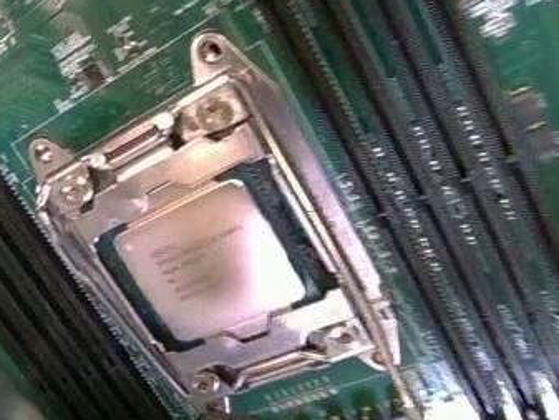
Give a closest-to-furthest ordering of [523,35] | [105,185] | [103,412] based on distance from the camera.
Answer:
[523,35] < [105,185] < [103,412]

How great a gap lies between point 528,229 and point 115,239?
0.342 feet

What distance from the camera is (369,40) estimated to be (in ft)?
0.498

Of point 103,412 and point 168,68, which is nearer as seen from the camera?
point 168,68

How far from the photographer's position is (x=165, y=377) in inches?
7.81

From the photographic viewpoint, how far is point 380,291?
178 mm

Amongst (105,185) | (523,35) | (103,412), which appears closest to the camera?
(523,35)

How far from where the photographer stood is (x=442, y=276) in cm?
17.2

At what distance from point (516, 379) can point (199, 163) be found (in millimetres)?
101

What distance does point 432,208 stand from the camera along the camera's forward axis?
165 mm

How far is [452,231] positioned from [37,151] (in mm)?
112

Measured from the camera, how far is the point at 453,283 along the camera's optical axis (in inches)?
6.74

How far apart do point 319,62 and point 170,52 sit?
37 millimetres

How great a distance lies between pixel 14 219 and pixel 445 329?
124 mm

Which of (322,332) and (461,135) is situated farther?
(322,332)

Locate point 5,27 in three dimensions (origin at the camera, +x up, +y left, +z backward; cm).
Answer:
(4.8, 7.1, -16.5)

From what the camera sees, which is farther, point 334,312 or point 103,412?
point 103,412

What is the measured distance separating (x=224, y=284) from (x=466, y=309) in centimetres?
6.2

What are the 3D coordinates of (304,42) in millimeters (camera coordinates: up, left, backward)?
(38, -5, -154)

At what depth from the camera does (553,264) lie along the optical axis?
16.7 cm

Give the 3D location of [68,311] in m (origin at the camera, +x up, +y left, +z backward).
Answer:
(-0.031, 0.065, -0.194)

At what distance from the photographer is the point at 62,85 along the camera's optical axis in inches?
6.65

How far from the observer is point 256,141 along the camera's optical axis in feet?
0.526
